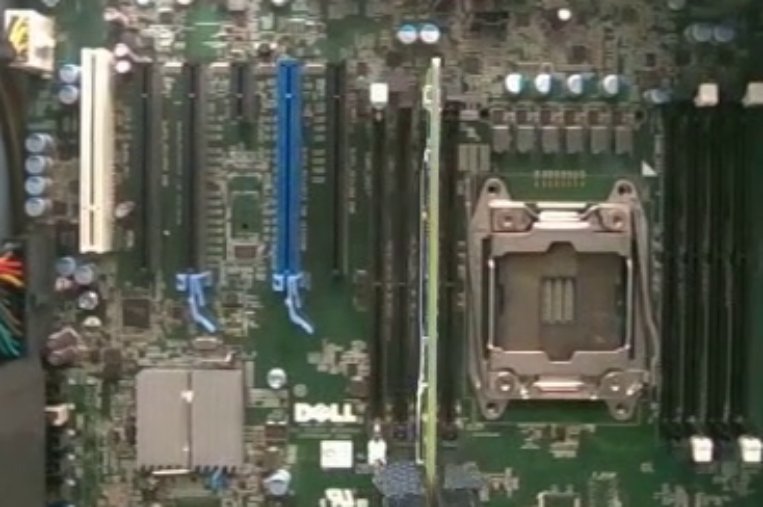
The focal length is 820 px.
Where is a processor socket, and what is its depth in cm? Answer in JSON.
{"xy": [558, 287], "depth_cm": 34.9}
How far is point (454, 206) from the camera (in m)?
0.35
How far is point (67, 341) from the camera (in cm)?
35.1
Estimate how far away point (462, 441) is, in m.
0.35
